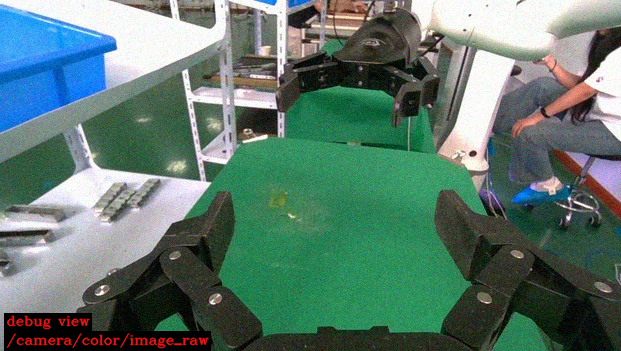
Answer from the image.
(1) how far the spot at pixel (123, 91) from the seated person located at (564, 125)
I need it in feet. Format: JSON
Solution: {"result_ft": 6.3}
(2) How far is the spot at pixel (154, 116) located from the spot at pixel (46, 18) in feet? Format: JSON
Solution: {"result_ft": 9.1}
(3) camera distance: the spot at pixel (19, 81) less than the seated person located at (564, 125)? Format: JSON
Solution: {"result": true}
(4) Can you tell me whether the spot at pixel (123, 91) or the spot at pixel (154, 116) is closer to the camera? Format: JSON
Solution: {"result": "spot at pixel (123, 91)"}
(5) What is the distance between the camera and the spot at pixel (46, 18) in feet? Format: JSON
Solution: {"result_ft": 1.3}
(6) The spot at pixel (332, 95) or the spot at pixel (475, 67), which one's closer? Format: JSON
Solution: {"result": "spot at pixel (332, 95)"}
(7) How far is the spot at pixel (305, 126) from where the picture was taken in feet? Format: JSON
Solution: {"result_ft": 4.4}
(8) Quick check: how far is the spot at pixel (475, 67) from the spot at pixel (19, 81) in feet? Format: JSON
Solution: {"result_ft": 5.6}
